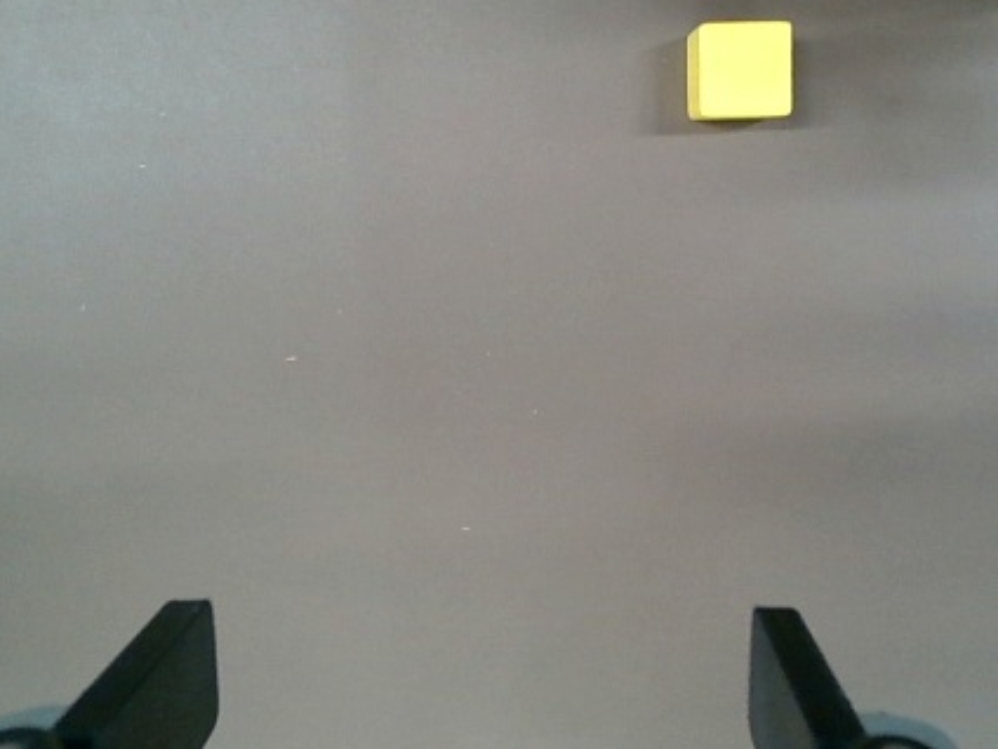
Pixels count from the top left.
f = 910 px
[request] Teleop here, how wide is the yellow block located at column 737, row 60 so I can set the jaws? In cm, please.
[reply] 5.5 cm
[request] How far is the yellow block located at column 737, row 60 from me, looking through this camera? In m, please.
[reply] 0.482 m
